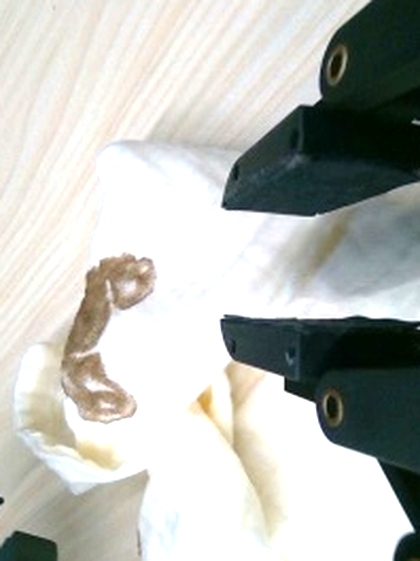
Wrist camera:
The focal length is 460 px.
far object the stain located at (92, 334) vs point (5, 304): Point (5, 304).
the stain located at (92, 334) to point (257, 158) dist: 9.3 centimetres.
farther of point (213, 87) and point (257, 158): Point (213, 87).
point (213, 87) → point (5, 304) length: 15.8 centimetres.
